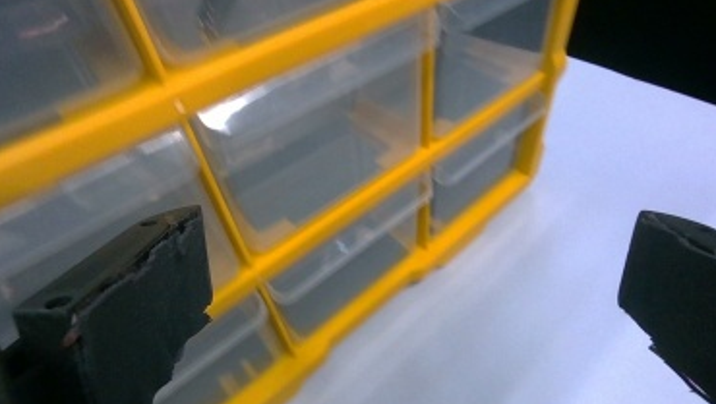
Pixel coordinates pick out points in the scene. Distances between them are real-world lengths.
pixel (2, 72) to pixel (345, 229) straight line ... 15.1 cm
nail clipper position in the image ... Not in frame
